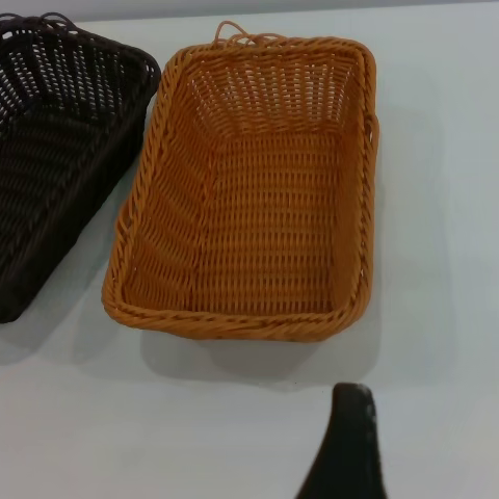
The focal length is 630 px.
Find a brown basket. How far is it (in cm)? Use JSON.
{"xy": [252, 197], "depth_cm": 60.5}
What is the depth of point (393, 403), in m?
0.48
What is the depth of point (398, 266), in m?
0.55
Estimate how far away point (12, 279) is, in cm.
50.2
